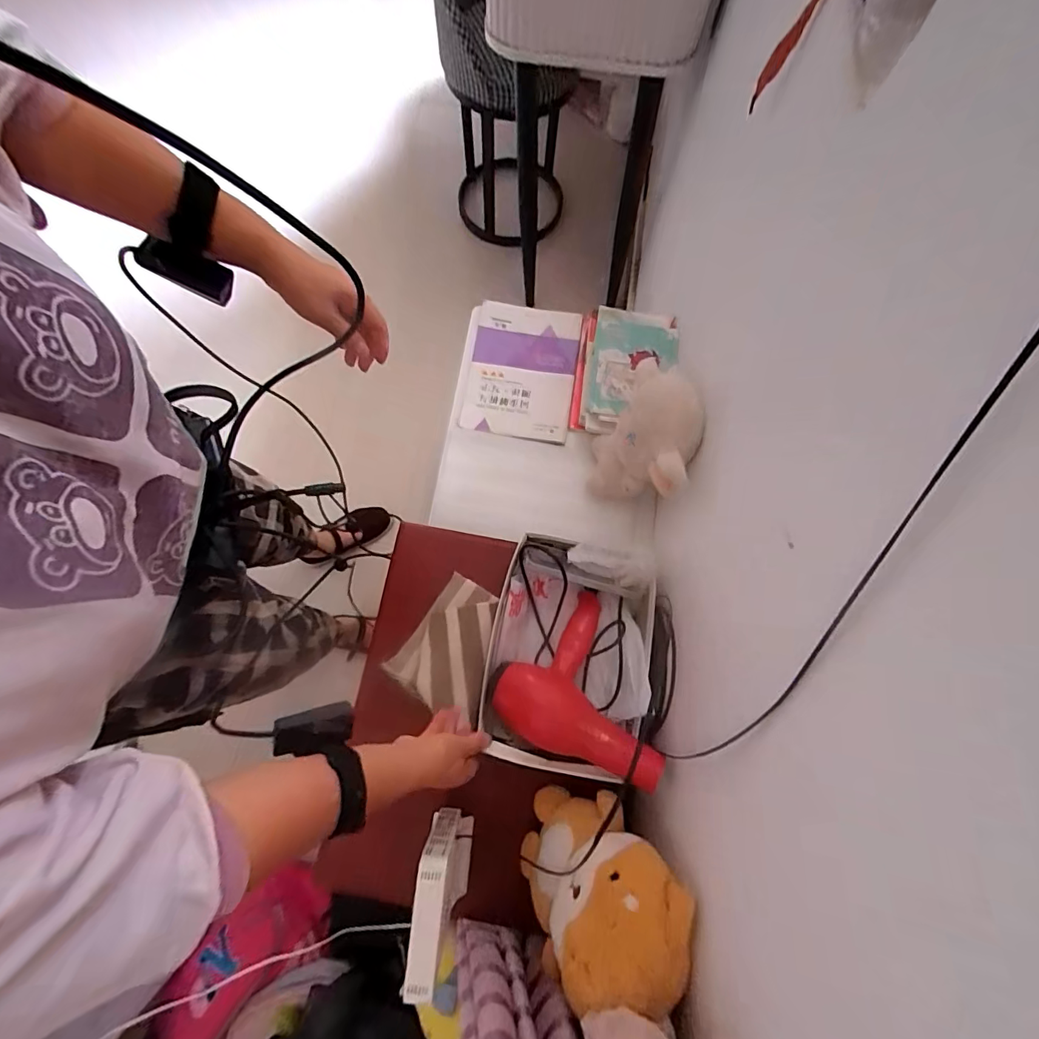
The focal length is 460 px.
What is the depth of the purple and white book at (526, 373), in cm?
81.2
